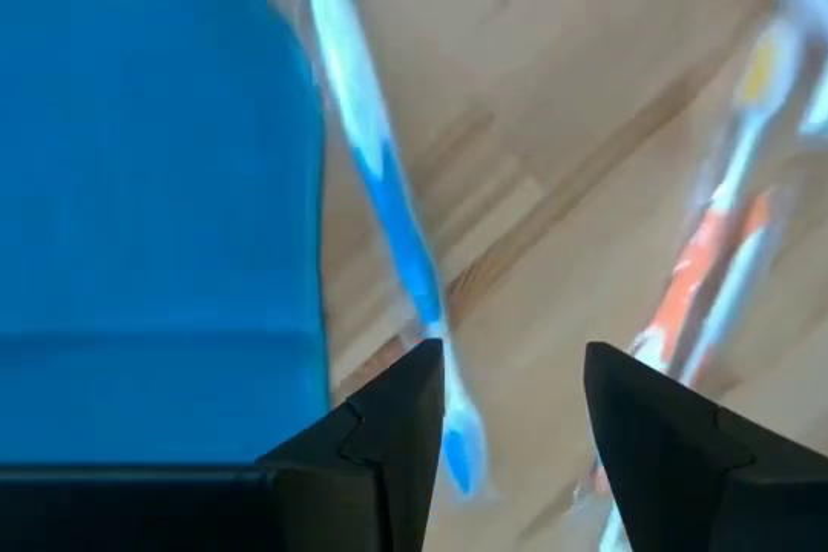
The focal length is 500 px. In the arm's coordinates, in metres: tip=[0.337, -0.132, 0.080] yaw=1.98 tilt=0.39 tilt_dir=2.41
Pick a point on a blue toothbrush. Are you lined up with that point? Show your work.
Blue toothbrush: pixel (408, 259)
Spot straight below the gripper: (427, 301)
Error right in the image ≈ -0.007 m
Error up in the image ≈ 0.015 m
Image right, in the arm's axes = (cos(yaw), sin(yaw)) = (cos(1.98), sin(1.98)) = (-0.398, 0.917)
Image up, in the arm's axes = (-sin(yaw), cos(yaw)) = (-0.917, -0.398)
Move = error right · image right + error up · image up = -0.007 · (-0.398, 0.917) + 0.015 · (-0.917, -0.398) = (-0.011, -0.012) m
Target = tip + move = (0.337, -0.132) + (-0.011, -0.012) = (0.326, -0.144) m
Distance to move = √((-0.011)² + (-0.012)²) = 0.016 m
Lined up (within 0.02 m)? 0.016 < 0.02, so yes
